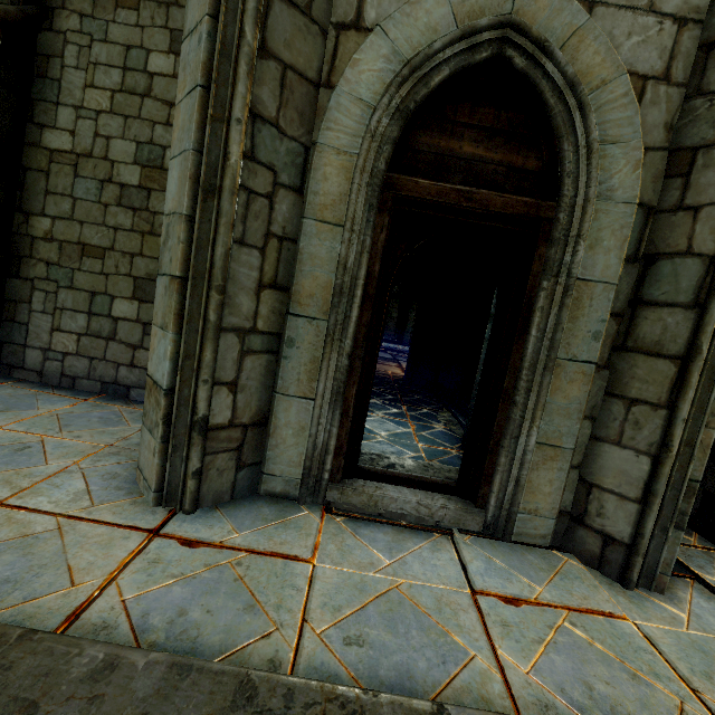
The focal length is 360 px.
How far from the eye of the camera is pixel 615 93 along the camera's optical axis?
105 inches

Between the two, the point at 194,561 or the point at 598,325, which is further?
the point at 598,325

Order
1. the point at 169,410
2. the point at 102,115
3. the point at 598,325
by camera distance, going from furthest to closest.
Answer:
the point at 102,115
the point at 598,325
the point at 169,410

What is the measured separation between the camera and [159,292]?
273 centimetres

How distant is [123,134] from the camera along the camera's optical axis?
15.6 ft

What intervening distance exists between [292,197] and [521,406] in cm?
251

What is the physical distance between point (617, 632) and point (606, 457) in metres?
1.20

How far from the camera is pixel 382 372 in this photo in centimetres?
1122

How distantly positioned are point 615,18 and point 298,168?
8.43ft

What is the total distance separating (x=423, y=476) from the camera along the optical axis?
340cm

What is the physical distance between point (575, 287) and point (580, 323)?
288mm

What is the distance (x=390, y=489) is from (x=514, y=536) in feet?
3.72

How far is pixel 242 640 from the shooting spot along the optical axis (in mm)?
1814

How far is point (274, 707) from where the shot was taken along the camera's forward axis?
1424mm

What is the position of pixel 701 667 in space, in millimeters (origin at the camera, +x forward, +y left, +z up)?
(2143, -2059, -1858)

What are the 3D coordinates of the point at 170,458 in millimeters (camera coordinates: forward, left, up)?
(2648, 1386, -749)

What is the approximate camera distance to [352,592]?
2232 mm

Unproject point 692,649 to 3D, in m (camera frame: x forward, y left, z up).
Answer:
(2.27, -2.12, -1.85)

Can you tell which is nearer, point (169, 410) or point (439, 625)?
point (439, 625)

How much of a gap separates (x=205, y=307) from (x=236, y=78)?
1.49 m

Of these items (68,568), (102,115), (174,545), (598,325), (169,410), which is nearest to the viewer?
(68,568)

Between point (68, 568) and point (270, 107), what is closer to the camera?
point (68, 568)

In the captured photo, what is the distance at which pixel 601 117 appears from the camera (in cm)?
269
